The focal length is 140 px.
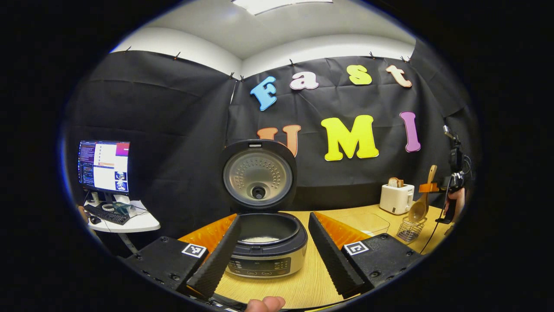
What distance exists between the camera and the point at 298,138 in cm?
82.7

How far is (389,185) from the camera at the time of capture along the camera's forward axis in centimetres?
52.4

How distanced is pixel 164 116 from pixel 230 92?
672 millimetres

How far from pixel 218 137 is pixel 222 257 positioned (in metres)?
1.016

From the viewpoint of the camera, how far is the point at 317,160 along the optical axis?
0.762 m

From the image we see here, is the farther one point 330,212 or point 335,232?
point 330,212

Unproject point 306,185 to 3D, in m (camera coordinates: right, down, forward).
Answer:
(0.176, 0.184, 0.765)

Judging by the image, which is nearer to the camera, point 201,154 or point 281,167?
point 281,167

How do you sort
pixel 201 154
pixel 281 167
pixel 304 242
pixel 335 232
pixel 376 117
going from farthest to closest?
pixel 201 154, pixel 376 117, pixel 281 167, pixel 304 242, pixel 335 232

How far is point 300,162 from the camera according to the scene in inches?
31.42

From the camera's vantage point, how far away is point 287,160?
1.087 feet

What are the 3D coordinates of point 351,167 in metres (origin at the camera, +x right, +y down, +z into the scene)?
(0.422, 0.060, 0.682)

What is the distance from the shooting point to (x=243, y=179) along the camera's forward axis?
0.361 m

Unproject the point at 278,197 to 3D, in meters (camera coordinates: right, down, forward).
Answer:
(0.006, 0.127, 0.371)

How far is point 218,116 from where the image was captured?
979mm

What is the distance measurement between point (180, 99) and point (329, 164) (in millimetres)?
1086

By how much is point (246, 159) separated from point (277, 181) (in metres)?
0.106

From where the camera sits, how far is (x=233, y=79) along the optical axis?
3.643 feet

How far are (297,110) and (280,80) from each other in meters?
0.370

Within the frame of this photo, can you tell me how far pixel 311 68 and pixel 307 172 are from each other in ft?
2.862

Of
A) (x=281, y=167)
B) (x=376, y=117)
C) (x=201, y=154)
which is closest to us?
(x=281, y=167)

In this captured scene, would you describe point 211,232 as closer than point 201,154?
Yes

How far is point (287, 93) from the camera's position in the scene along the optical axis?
2.939 feet
